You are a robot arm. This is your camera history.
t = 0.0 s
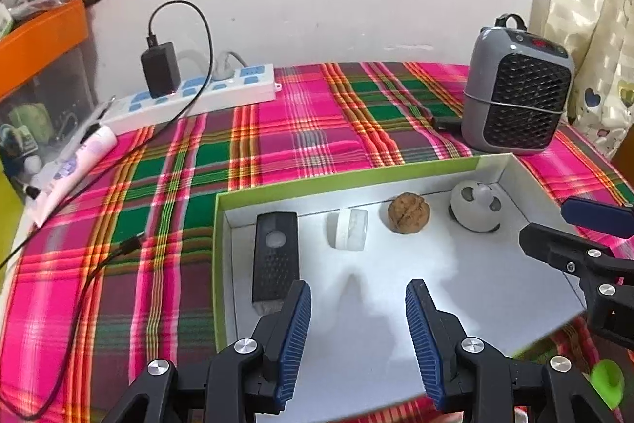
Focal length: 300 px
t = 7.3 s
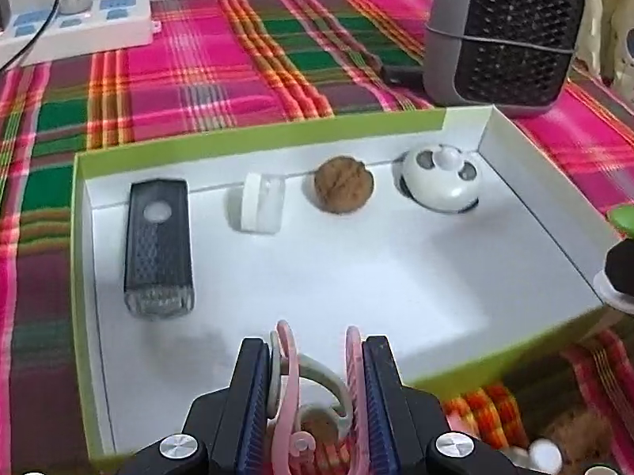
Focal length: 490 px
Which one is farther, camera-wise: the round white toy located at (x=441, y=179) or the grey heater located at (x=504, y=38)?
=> The grey heater
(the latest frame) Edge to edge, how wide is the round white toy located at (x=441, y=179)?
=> 47mm
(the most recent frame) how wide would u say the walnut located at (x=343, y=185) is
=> 32mm
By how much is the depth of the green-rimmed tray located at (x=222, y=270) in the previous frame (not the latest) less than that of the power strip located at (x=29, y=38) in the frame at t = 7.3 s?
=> 171mm
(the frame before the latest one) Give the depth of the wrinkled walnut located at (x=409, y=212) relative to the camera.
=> 199mm
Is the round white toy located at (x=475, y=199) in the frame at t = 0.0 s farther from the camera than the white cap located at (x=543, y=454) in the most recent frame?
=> Yep
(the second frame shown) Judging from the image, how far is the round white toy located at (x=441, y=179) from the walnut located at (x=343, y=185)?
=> 57mm
